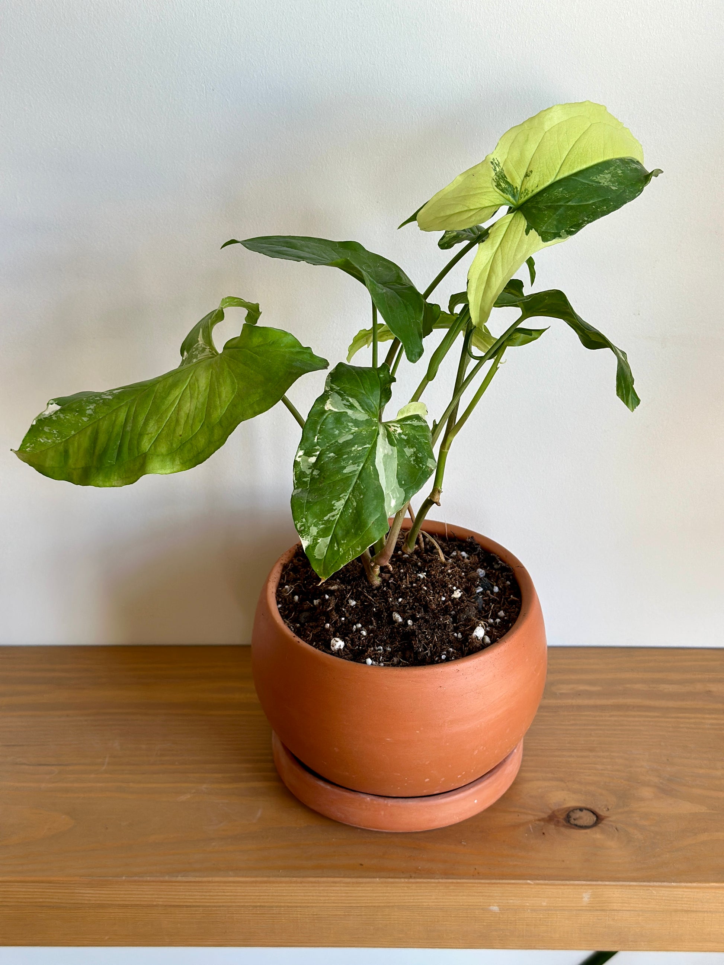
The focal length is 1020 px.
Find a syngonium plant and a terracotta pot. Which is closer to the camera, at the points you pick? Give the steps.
Syngonium plant: at (354, 401), depth: about 47.1 cm
Terracotta pot: at (400, 701), depth: about 52.7 cm
Compare the depths: 47.1 < 52.7
Closer: syngonium plant
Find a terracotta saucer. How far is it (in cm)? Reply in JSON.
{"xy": [395, 807], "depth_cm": 56.3}
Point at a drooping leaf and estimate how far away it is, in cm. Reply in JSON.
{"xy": [167, 408], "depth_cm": 46.9}
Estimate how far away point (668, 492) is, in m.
0.71
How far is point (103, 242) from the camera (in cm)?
64.6
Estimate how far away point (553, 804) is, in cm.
59.7
